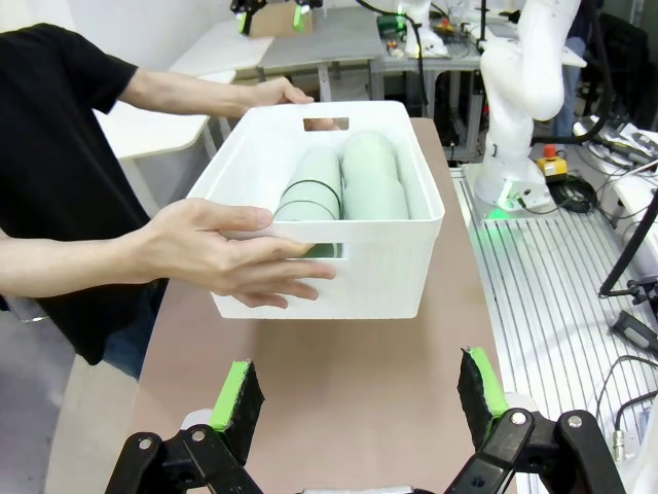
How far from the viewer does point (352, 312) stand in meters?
0.433

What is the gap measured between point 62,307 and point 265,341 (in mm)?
378

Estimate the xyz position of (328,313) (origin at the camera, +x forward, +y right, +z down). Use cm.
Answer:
(43.8, -0.4, 6.9)

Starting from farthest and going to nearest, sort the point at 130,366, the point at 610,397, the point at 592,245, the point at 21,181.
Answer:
the point at 592,245 > the point at 130,366 > the point at 610,397 > the point at 21,181

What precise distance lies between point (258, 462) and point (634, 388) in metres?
0.739

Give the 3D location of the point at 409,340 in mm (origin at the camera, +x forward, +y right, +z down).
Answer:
(576, 124, 136)

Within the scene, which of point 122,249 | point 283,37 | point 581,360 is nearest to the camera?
point 122,249

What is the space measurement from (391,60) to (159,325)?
1714mm

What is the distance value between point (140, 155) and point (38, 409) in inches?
61.68

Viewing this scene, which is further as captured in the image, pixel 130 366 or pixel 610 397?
pixel 130 366

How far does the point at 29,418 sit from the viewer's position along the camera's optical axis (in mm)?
1425

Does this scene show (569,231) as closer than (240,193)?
No

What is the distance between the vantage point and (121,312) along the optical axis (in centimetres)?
65.4

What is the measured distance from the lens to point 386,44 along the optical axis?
1930 millimetres

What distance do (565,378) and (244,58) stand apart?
211.5cm

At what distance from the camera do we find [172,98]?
62.4 cm

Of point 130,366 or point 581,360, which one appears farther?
point 130,366

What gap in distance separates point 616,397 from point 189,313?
864mm

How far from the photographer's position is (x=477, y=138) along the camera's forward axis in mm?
2085

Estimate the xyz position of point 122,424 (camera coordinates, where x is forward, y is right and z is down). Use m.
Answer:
(1.414, -0.968, 0.785)

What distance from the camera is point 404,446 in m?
0.468

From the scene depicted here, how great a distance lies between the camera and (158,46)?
1978mm

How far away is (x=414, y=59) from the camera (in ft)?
5.707
